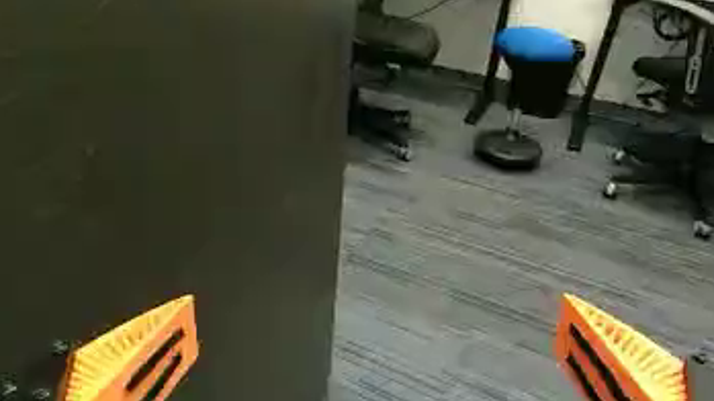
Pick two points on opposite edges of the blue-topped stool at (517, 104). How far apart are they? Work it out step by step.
Actual span ≈ 59.5 cm
Edge pixels: (494, 164), (546, 30)
Span in pixels = √((546 − 494)² + (164 − 30)²) = 144 px
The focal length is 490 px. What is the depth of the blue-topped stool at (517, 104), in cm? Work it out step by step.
Distance from the camera = focal length × actual span / span in pixels = 490 × 59.5 / 144 = 202.5 cm
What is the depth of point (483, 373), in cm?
129.1
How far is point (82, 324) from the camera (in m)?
0.26
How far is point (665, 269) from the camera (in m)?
1.72
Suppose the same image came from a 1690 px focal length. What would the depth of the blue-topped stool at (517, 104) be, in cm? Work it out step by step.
Distance from the camera = focal length × actual span / span in pixels = 1690 × 59.5 / 144 = 698.3 cm
